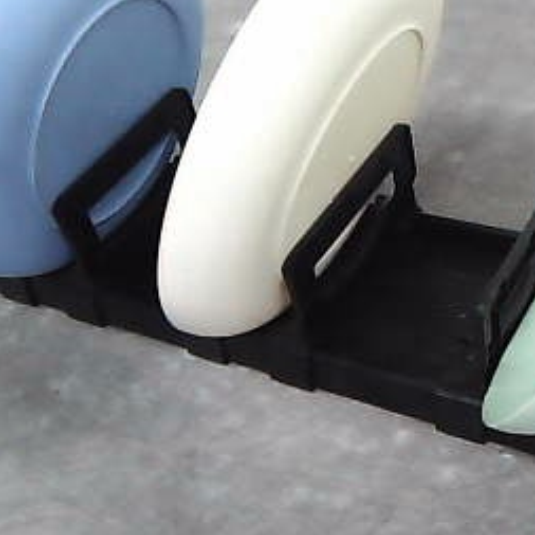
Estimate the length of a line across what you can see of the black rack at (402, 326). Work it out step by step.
Real span ≈ 13.0 cm
Edges: (325, 389), (406, 126)
Span in the image = sqrt((406 - 325)^2 + (389 - 126)^2) = 275 px
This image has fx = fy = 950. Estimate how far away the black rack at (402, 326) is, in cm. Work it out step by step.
Distance = focal length * real span / span in the image = 950 * 13.0 / 275 = 44.9 cm
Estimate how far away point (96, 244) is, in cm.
48.5
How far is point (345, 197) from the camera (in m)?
0.416
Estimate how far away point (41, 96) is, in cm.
40.9
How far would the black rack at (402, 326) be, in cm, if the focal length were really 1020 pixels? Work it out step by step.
Distance = focal length * real span / span in the image = 1020 * 13.0 / 275 = 48.2 cm
